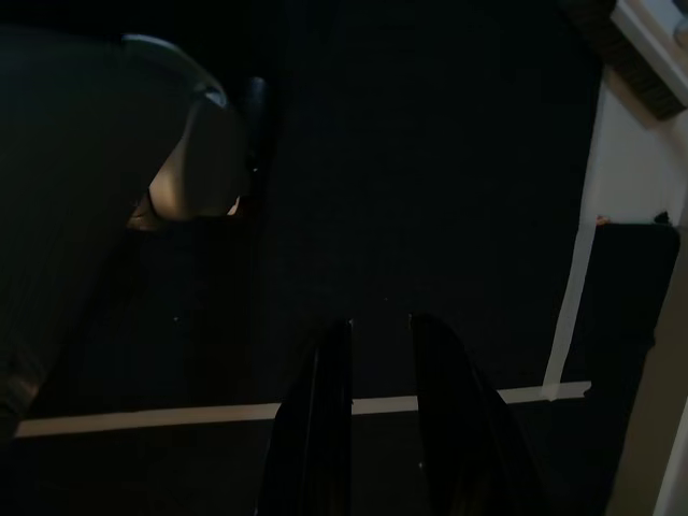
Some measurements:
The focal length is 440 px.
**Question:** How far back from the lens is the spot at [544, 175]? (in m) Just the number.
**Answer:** 0.635

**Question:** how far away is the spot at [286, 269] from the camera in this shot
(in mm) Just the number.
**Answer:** 631

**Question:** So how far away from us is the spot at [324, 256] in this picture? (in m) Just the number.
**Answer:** 0.631

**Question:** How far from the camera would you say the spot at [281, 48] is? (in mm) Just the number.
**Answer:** 534

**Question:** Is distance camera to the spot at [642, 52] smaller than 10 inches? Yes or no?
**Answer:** no

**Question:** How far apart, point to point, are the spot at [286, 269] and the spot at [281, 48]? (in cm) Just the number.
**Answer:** 29.5

